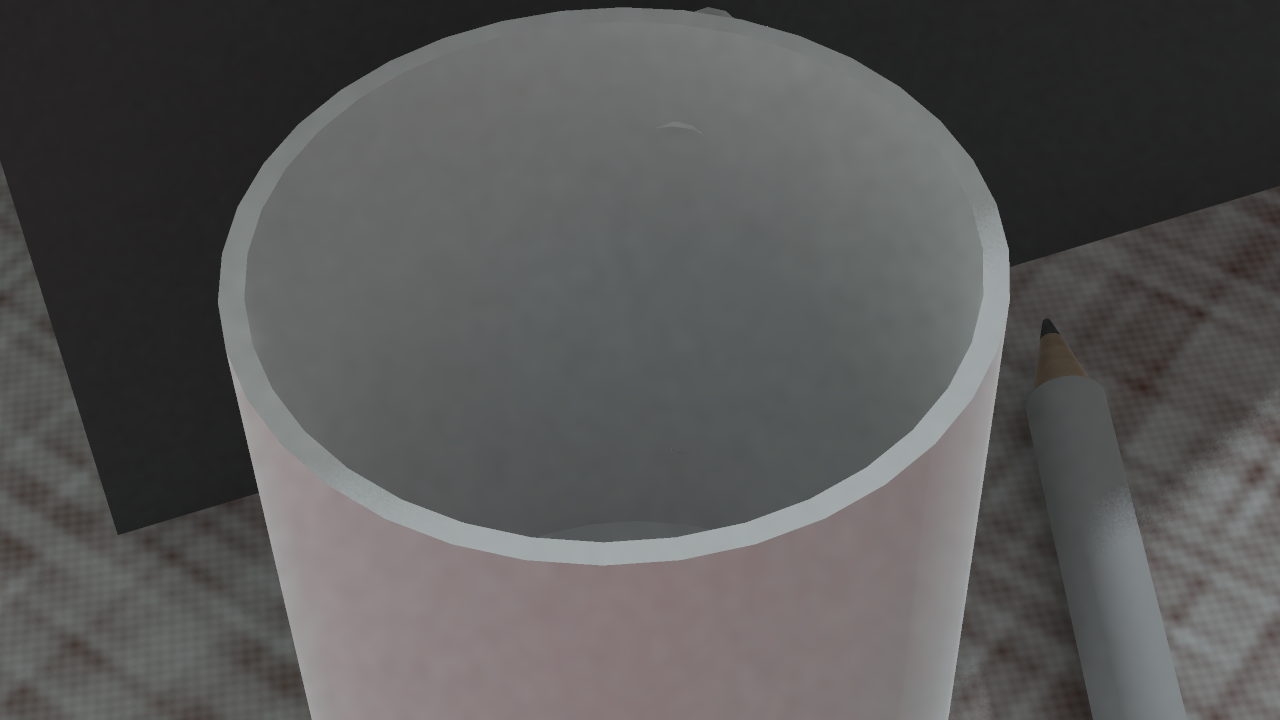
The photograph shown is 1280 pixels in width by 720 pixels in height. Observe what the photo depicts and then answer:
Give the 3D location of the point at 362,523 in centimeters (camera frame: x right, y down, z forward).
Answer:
(-2.9, 1.7, 23.2)

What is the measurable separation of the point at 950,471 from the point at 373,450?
0.336 ft

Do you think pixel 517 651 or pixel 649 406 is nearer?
pixel 517 651

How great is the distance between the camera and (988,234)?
0.838 feet

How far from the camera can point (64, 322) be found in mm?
328

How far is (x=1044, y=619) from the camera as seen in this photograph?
349 mm

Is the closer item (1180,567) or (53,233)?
(53,233)

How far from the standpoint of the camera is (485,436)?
1.097 feet

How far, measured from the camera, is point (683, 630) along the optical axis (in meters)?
0.233

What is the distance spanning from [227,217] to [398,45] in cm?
3.7

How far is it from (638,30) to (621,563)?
8.8 cm

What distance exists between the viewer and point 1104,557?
13.41 inches

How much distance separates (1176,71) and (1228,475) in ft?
0.235

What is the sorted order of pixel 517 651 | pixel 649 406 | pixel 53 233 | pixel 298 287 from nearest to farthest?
1. pixel 517 651
2. pixel 298 287
3. pixel 53 233
4. pixel 649 406

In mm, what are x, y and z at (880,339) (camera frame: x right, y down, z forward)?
(33, -3, 300)

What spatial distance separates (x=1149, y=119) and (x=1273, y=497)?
7.2cm

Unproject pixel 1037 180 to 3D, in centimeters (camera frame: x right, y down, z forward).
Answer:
(7.1, -3.2, 38.9)

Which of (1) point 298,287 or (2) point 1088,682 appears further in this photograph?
(2) point 1088,682

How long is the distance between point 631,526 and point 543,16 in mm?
104

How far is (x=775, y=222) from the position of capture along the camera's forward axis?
0.992ft

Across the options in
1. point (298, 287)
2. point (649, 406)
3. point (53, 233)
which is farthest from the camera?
point (649, 406)

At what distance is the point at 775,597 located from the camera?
233 millimetres

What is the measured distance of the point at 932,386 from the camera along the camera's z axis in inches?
11.40
